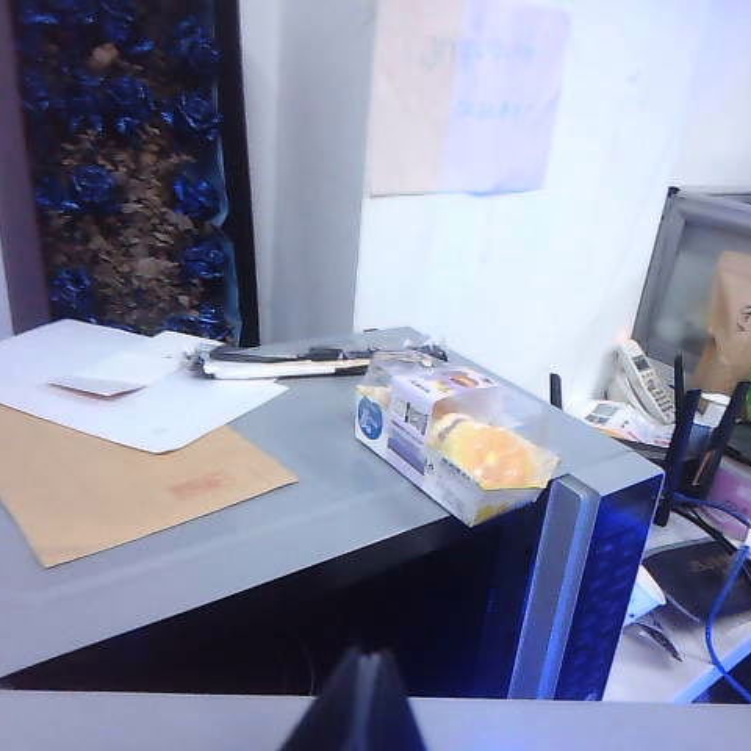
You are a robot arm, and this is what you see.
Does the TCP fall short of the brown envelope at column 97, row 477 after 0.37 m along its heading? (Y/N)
N
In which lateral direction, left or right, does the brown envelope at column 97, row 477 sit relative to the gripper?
Left, I think.
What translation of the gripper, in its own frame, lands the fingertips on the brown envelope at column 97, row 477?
Shift 0.188 m left, 0.169 m down and 0.263 m forward.
